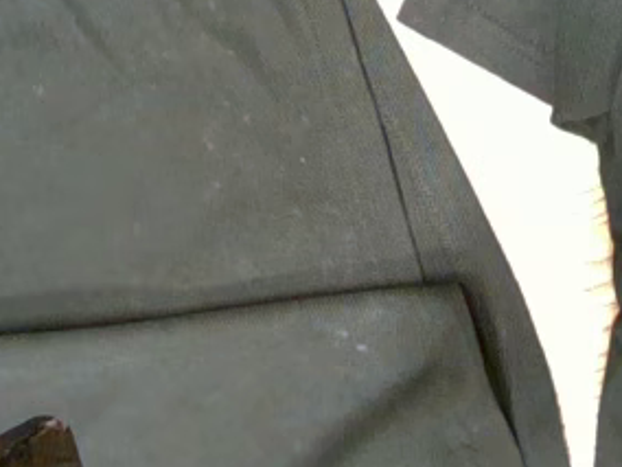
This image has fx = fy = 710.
From the spot at pixel [443, 18], how far is the spot at pixel [33, 233]? Report lengths in centimetres.
=> 20.7 centimeters
Which lies at the greater depth: the spot at pixel [191, 391] or the spot at pixel [443, 18]?
=> the spot at pixel [191, 391]
Camera distance of the spot at pixel [509, 226]? Report lengths in centimetres.
=> 26.0 centimeters
What's nearer the camera in this picture, the spot at pixel [467, 200] or the spot at pixel [33, 233]?
=> the spot at pixel [467, 200]
How far is the spot at pixel [226, 237] from me, looking through this camera? Report lengths in centimetres.
=> 30.3 centimeters
Give the depth of the spot at pixel [235, 204] relative to the camera. Report lengths in centimetres.
=> 29.8 centimeters
